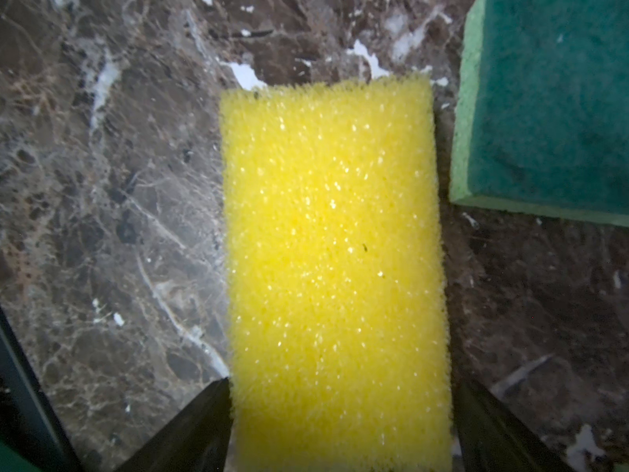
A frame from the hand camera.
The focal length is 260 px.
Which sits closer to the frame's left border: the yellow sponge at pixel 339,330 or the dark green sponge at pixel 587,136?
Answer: The yellow sponge.
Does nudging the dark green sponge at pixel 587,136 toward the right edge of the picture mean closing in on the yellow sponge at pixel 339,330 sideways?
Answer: No.
